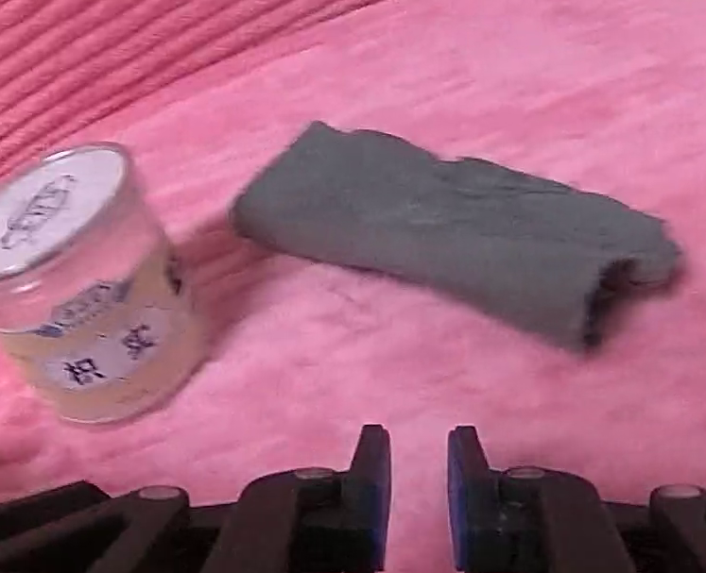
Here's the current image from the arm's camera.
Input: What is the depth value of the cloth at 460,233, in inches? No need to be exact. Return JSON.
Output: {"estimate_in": 10}
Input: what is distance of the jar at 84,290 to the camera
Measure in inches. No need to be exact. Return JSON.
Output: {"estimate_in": 9}
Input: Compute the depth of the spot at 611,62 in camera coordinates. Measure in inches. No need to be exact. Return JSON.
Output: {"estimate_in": 15}
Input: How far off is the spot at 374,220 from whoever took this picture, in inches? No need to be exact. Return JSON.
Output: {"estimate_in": 11}
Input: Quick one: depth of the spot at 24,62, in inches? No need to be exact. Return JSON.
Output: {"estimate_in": 18}
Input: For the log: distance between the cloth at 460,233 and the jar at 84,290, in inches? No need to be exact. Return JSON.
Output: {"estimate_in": 5}
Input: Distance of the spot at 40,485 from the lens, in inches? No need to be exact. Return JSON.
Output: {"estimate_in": 10}
